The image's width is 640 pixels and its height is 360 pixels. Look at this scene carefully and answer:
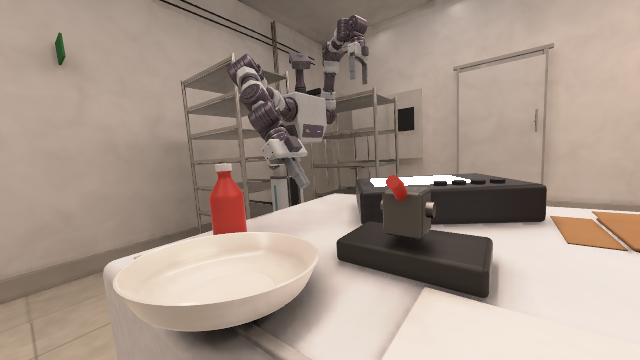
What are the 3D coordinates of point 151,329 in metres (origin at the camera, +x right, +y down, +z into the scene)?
(-0.220, 0.195, 0.311)

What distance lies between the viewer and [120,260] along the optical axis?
0.481 m

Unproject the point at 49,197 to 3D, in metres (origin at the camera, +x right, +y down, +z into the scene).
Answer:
(-2.463, 0.159, 2.167)

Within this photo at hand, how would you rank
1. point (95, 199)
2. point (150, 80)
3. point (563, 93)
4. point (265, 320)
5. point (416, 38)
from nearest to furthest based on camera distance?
1. point (265, 320)
2. point (95, 199)
3. point (150, 80)
4. point (563, 93)
5. point (416, 38)

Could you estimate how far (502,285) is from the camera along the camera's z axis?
0.317 m

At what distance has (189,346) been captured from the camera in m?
0.255

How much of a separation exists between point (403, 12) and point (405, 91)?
1417 millimetres

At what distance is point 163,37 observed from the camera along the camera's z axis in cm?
286.7

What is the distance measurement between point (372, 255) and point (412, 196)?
0.111 m

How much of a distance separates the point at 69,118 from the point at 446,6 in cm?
519.7

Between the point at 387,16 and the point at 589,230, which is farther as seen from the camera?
the point at 387,16

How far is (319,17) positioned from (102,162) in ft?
12.952

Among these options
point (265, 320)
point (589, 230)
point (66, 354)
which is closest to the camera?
point (265, 320)

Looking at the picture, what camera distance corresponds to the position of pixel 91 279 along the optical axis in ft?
7.333

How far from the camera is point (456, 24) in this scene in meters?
3.796

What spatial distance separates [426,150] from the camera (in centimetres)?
429.9

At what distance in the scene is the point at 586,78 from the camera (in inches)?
119.70

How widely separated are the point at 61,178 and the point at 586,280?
132.54 inches

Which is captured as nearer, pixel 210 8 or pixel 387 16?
pixel 210 8

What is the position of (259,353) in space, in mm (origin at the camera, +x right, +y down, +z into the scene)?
(-59, 169, 231)

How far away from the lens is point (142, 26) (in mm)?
2700

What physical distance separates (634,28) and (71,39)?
6.057 meters

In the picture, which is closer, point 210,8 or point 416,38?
point 210,8
